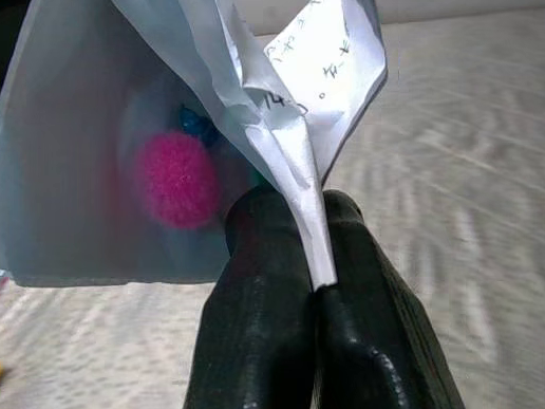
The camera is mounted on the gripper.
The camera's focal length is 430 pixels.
Question: Give me the direct distance from the packet located at [157, 140] to the spot at [496, 78].
Answer: 96.3 cm.

Question: The packet located at [157, 140]: more than 20 cm from the lens or not? Write 1 for yes and 0 for no.
Answer: 0

Question: How far back from the lens is the spot at [445, 203]?
Answer: 62.5 cm.

Question: So how far away from us is the spot at [233, 43] in this picture?
Answer: 8.7 cm.

